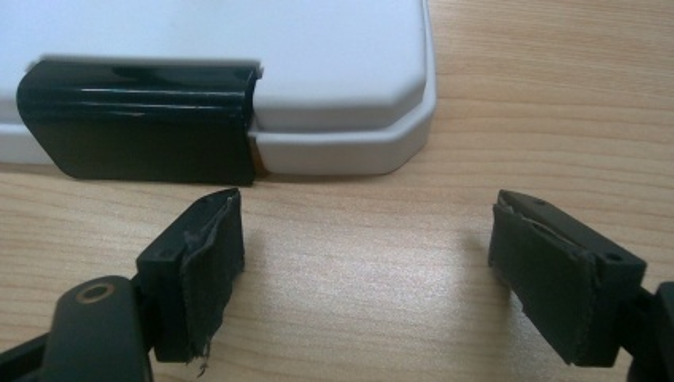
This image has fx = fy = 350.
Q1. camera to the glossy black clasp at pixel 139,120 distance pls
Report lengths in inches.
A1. 4.0 inches.

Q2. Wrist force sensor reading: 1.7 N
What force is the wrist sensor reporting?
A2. 1.7 N

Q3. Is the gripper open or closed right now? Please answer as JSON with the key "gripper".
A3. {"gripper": "open"}

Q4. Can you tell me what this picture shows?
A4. Two dark gripper fingers reach over a light wood-grain surface, near a white case with a glossy black clasp.

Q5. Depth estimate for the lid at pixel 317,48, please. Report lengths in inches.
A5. 4.3 inches.

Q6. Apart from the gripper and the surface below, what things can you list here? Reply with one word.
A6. Container

